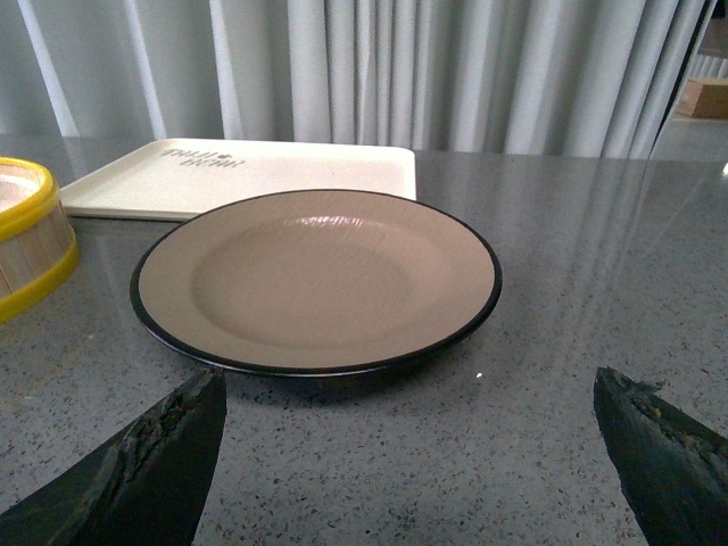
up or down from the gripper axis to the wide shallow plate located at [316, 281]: Down
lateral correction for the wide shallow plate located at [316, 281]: Left
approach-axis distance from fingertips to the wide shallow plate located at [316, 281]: 21 cm
